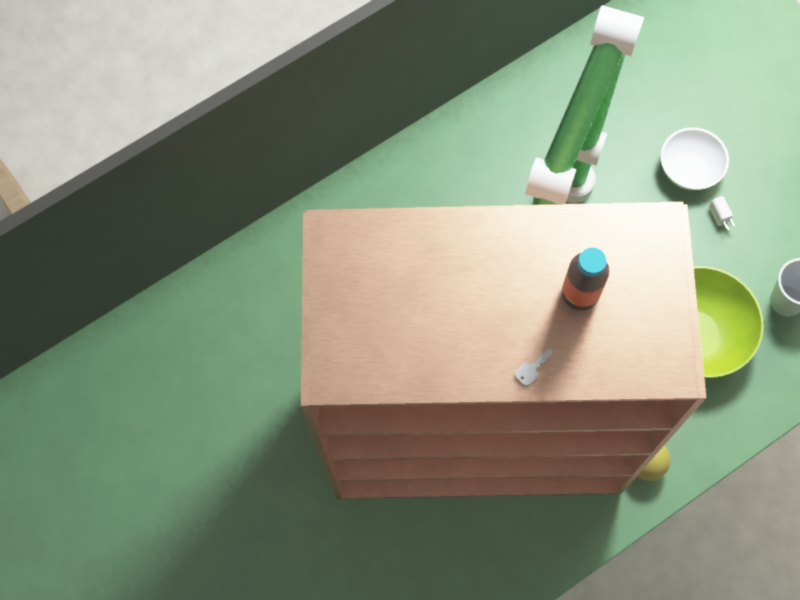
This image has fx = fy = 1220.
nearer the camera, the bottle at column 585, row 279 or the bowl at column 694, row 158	bottle
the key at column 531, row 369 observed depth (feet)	4.6
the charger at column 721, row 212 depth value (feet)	6.9
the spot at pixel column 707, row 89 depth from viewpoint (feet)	7.2
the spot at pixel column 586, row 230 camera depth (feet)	4.8
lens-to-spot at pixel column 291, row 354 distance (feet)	6.7
